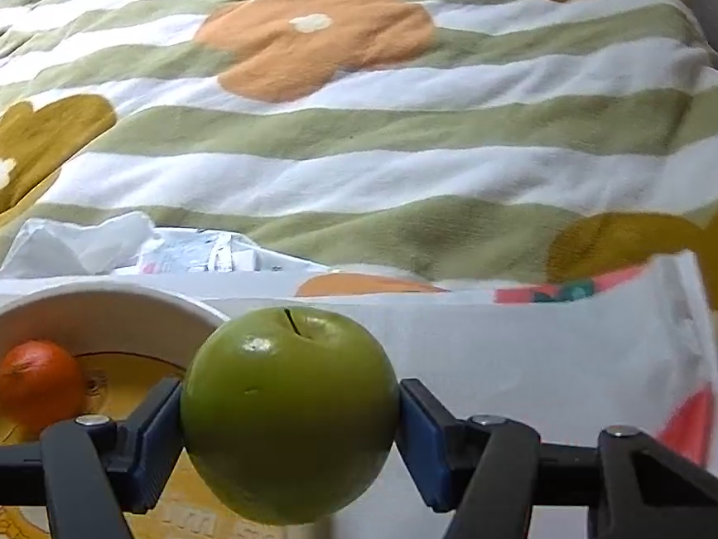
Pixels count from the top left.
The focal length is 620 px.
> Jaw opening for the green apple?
5 centimeters
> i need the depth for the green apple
12 centimeters
